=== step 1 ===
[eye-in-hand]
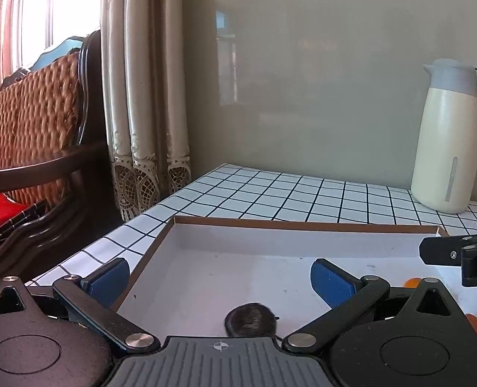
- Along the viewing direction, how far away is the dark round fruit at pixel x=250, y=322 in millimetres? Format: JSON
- {"answer_mm": 191}
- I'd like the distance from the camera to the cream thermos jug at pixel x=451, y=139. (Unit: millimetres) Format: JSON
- {"answer_mm": 360}
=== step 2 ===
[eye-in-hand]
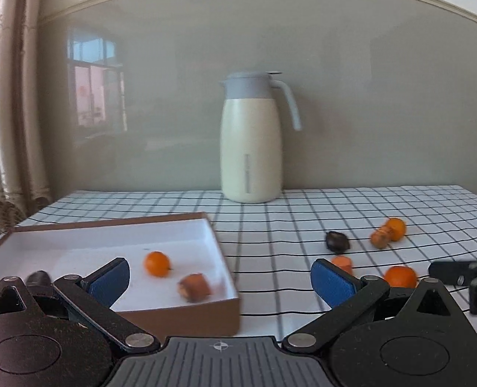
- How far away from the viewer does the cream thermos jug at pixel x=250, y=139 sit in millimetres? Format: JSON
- {"answer_mm": 538}
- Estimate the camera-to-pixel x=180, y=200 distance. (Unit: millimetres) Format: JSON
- {"answer_mm": 604}
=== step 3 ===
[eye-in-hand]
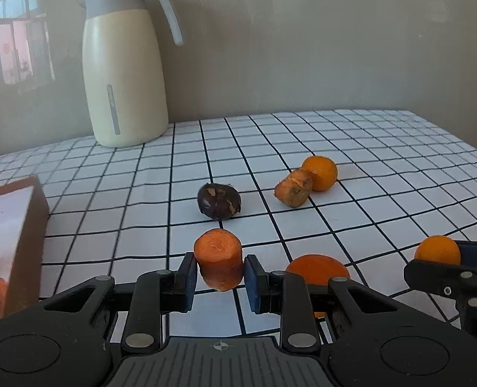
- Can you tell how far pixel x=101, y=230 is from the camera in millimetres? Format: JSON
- {"answer_mm": 239}
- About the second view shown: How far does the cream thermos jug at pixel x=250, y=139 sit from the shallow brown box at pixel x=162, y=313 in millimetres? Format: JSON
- {"answer_mm": 399}
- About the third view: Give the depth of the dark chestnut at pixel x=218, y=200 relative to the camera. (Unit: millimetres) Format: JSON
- {"answer_mm": 240}
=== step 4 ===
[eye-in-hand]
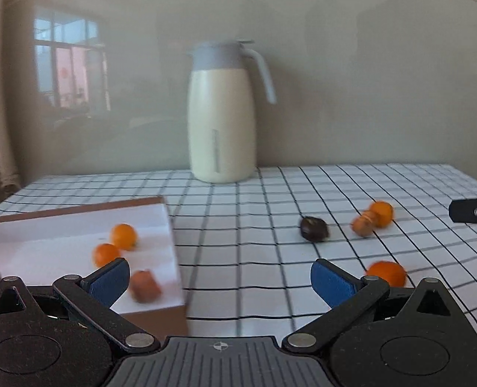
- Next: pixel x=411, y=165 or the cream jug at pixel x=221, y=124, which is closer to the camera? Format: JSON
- {"answer": "cream jug at pixel x=221, y=124"}
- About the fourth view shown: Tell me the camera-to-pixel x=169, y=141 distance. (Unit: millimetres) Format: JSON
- {"answer_mm": 611}
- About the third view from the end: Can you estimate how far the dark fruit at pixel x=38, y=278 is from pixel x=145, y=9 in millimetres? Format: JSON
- {"answer_mm": 657}
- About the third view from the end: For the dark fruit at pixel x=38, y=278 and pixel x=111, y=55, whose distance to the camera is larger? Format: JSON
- {"answer": "pixel x=111, y=55"}
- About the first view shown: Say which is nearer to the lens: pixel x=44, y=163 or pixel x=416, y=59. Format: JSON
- {"answer": "pixel x=416, y=59"}
